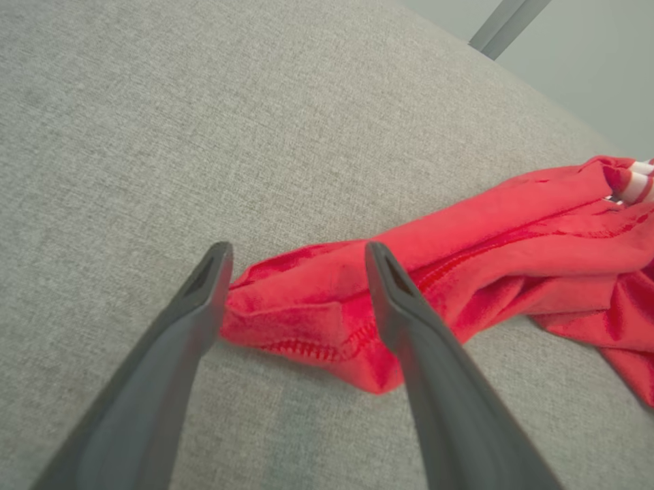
[request] farther from camera: the spot at pixel x=336, y=99 than the garment at x=533, y=258?
1: Yes 2: No
[reply] 1
[request] Does the gap between the lens and the spot at pixel x=389, y=446 exceed 20 centimeters?
1: No 2: Yes
[reply] 1
[request] Of the two, the spot at pixel x=26, y=334 and the spot at pixel x=397, y=474, which is closest to the camera?
1: the spot at pixel x=26, y=334 2: the spot at pixel x=397, y=474
[reply] 1
